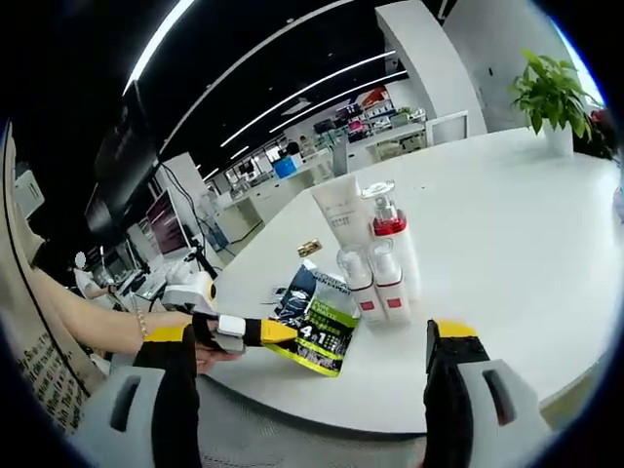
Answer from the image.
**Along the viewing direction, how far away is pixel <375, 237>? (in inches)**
8.9 in

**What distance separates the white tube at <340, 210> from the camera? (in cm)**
23.4 cm

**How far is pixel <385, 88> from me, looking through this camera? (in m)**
4.098 m

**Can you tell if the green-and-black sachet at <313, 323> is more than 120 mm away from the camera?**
yes

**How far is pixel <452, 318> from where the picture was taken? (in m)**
0.191 m

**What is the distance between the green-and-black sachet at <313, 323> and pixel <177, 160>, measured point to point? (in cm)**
493.1 cm

